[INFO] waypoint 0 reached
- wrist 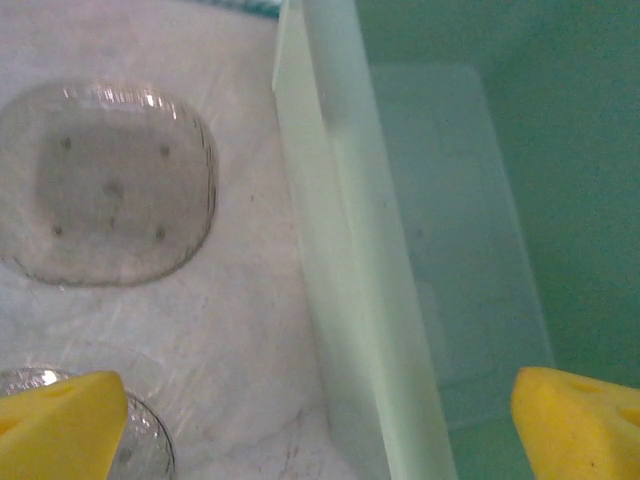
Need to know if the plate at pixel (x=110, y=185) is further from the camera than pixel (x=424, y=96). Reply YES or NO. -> NO
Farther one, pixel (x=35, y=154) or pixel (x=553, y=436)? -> pixel (x=35, y=154)
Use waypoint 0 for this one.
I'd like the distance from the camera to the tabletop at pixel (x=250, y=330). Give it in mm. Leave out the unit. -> 279
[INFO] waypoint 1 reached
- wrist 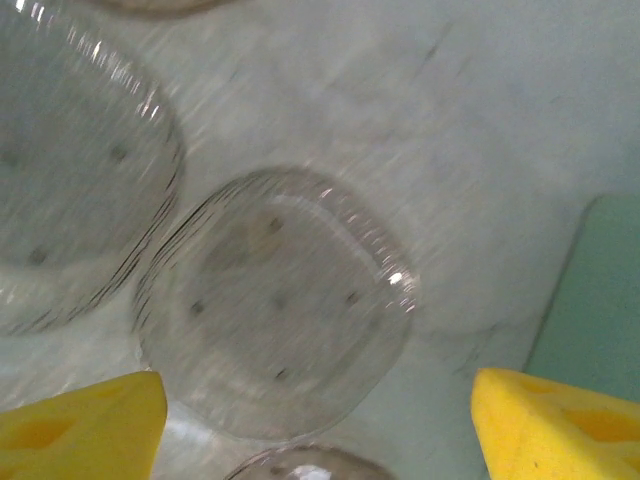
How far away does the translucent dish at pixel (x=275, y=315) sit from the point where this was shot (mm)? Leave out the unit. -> 228
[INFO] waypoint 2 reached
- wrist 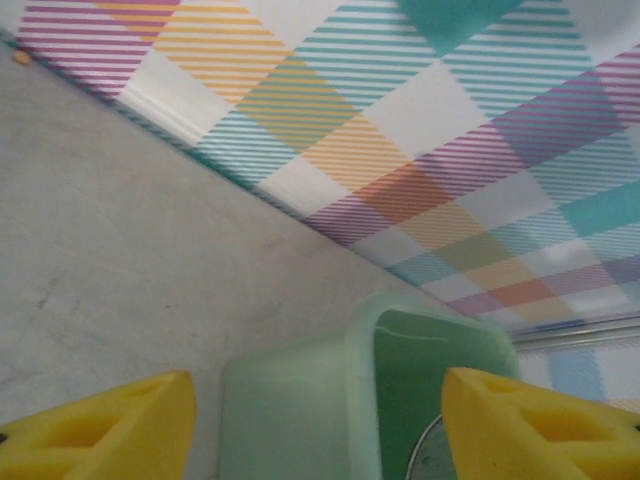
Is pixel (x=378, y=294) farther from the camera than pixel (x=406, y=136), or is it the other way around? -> pixel (x=406, y=136)
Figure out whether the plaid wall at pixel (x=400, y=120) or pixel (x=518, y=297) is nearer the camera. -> plaid wall at pixel (x=400, y=120)
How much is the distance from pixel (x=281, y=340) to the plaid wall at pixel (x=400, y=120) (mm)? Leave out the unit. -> 264
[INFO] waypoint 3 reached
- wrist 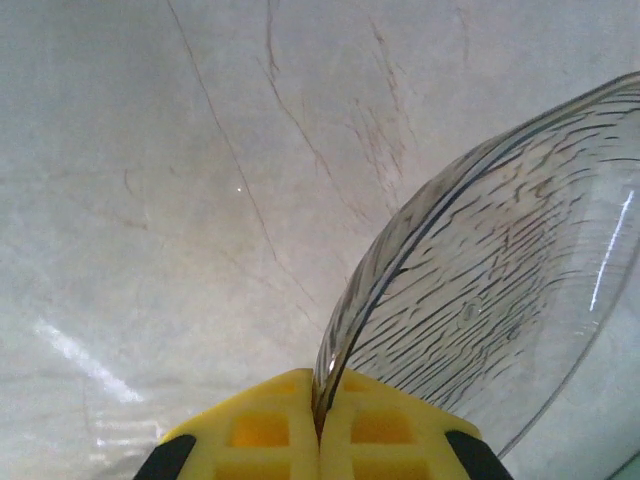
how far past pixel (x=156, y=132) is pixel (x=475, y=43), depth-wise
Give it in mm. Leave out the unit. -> 21
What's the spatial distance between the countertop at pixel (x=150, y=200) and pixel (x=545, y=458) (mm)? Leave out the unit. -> 293
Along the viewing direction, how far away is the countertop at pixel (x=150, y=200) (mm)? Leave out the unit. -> 98
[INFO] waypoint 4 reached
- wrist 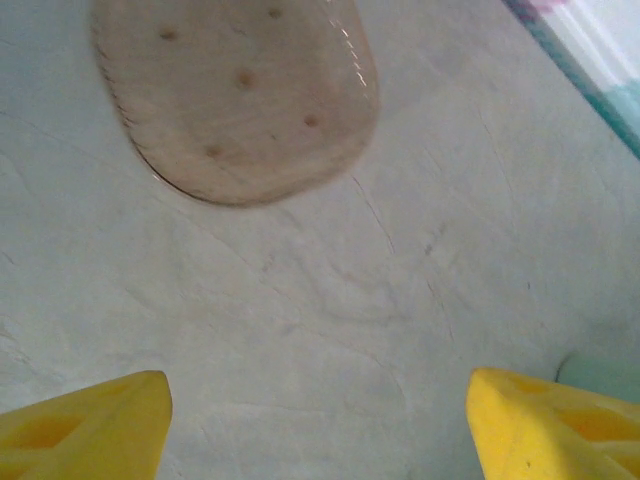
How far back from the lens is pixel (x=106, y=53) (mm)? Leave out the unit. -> 200
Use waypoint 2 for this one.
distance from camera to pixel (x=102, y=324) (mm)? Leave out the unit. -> 315
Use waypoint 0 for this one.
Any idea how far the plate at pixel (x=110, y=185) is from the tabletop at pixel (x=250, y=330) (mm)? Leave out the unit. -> 143
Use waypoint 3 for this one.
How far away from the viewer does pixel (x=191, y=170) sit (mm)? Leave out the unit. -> 98
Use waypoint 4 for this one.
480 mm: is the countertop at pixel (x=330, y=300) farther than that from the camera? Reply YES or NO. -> NO
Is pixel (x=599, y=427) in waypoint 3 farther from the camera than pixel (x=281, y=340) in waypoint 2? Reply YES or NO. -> NO
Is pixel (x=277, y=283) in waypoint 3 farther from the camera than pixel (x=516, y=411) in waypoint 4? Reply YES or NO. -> YES
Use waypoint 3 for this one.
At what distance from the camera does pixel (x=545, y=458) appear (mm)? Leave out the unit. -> 256
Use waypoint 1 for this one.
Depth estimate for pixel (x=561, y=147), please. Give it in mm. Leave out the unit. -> 267
